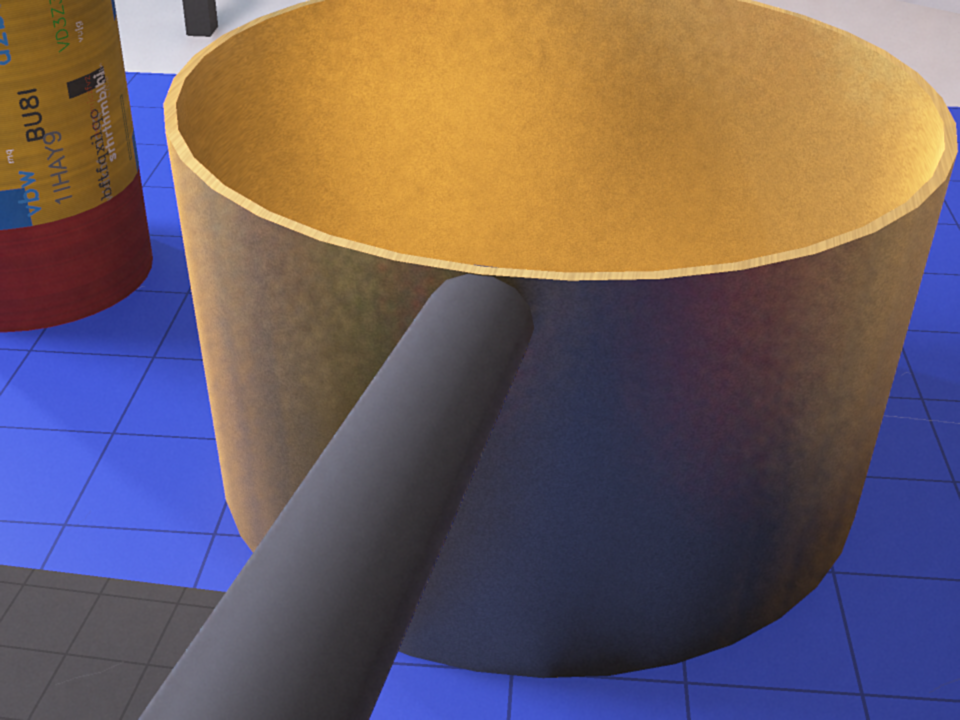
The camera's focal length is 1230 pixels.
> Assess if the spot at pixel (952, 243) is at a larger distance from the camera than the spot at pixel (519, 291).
Yes.
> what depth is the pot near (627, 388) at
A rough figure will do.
254 millimeters.
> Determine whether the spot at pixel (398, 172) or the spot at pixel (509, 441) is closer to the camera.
The spot at pixel (509, 441).
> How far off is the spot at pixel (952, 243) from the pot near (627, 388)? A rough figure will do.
297 millimeters.
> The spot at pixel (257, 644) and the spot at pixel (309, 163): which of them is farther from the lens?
The spot at pixel (309, 163).
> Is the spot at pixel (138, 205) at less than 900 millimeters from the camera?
Yes.
